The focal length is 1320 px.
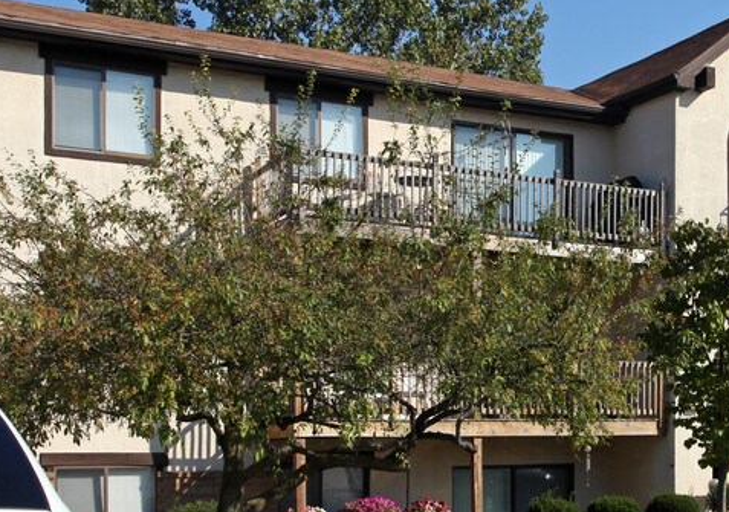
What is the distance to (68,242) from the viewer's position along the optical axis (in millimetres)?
13438

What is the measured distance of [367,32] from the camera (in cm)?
4364

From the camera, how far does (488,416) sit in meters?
18.2

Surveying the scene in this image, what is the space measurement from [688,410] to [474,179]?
14.1 ft

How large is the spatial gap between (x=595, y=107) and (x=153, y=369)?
13.0 meters

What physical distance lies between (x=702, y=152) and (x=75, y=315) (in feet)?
43.5

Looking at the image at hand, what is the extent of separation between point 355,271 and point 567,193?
9.47 m

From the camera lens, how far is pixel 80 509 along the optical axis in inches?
755

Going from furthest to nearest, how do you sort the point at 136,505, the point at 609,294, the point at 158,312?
the point at 136,505
the point at 609,294
the point at 158,312

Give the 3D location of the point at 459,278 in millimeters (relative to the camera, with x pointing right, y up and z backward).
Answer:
(990, -239, -13796)

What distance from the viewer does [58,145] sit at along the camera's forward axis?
1911cm

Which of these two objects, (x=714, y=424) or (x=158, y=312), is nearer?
(x=158, y=312)

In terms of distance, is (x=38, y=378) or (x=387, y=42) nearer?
(x=38, y=378)

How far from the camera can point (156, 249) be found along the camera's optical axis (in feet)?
43.1

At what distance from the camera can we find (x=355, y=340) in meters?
13.3

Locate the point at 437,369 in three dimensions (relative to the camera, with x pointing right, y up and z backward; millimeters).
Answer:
(790, -1214, -14218)

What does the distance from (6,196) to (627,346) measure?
7.21 meters

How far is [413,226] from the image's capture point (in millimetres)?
14530

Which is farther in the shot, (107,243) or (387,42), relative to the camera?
(387,42)

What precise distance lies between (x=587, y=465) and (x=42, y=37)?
10.6 m

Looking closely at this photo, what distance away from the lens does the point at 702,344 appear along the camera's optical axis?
56.3ft

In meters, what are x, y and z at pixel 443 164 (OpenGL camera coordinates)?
(1.19, 1.37, -19.80)

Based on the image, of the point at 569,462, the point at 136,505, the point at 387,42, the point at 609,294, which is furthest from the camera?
the point at 387,42
